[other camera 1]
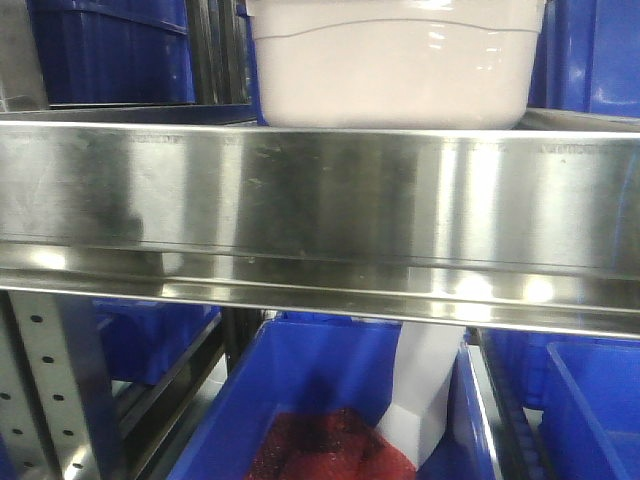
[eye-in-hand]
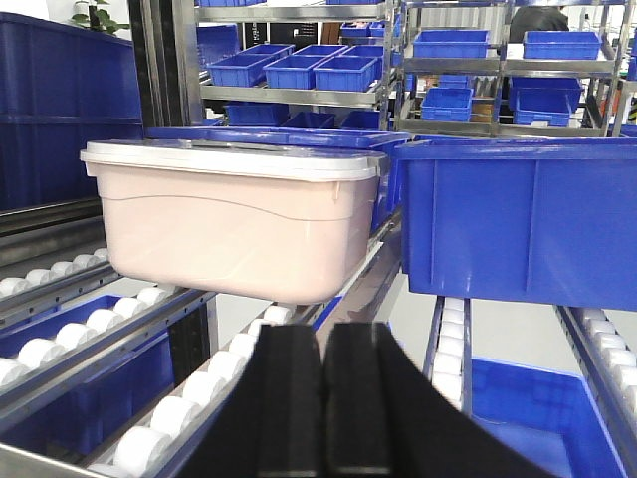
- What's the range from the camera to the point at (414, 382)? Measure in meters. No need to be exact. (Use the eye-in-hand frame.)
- around 0.09 metres
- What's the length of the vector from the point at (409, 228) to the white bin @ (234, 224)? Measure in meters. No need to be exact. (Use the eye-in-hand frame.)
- around 0.19 metres
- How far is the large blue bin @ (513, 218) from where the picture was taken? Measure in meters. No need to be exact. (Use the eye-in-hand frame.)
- around 0.51 metres
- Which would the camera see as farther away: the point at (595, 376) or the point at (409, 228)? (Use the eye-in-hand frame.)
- the point at (409, 228)
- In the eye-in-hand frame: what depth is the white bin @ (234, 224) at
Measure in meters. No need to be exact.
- around 0.49 metres
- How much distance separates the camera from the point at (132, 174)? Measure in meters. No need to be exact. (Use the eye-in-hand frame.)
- around 0.51 metres
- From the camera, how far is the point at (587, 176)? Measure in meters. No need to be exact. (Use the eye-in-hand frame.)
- around 0.48 metres
